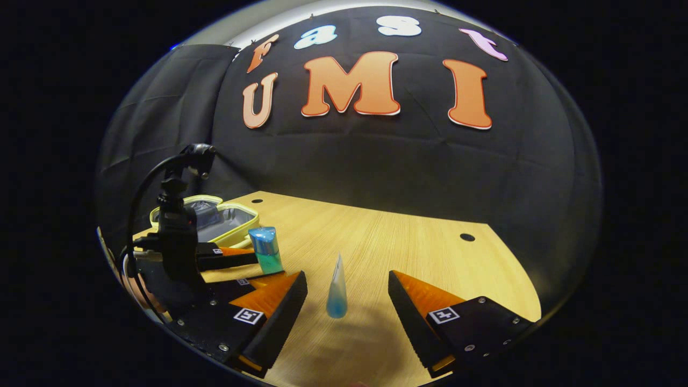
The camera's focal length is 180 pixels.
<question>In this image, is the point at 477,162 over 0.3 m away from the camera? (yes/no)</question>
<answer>yes</answer>
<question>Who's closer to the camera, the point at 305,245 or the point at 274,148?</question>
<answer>The point at 305,245 is nearer the lens.</answer>
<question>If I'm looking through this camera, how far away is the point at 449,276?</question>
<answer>About 0.287 m.</answer>
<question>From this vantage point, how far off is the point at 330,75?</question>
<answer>The depth is 0.463 m.</answer>
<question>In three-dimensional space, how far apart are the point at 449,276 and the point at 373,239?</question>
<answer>Straight line: 0.226 m.</answer>
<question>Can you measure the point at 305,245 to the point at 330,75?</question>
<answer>Just about 0.633 m.</answer>
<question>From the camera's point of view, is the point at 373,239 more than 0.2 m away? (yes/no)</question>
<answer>yes</answer>
